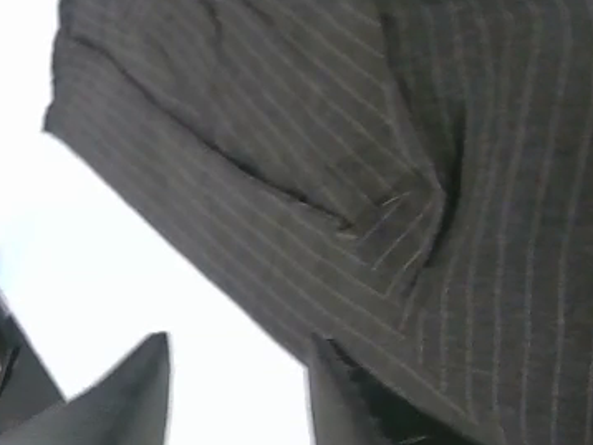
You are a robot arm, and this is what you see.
Q1. I'd like the distance from the camera to the point at (560, 440). A rough figure will do. Say it as you would aloud.
A1. Twenty-five centimetres.

Q2. Locate the shirt with one point.
A2. (502, 153)

